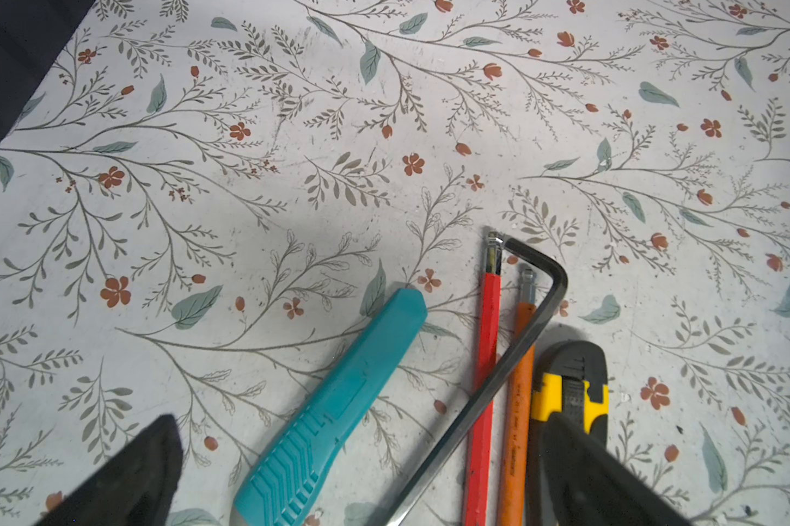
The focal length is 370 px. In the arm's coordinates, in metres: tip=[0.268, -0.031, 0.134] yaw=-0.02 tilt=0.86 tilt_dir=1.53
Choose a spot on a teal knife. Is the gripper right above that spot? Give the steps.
Teal knife: pixel (380, 340)
Where the gripper would land: (351, 413)
Error right in the image ≈ 0.016 m
Error up in the image ≈ 0.035 m
Image right, in the arm's axes = (cos(yaw), sin(yaw)) = (cos(-0.02), sin(-0.02)) = (1.000, -0.020)
Image up, in the arm's axes = (-sin(yaw), cos(yaw)) = (0.020, 1.000)
Move = error right · image right + error up · image up = 0.016 · (1.000, -0.020) + 0.035 · (0.020, 1.000) = (0.017, 0.035) m
New position = tip + move = (0.268, -0.031) + (0.017, 0.035) = (0.285, 0.004) m
Length of the move = √(0.017² + 0.035²) = 0.039 m
Lined up (within 0.02 m)? 0.039 ≥ 0.02, so no
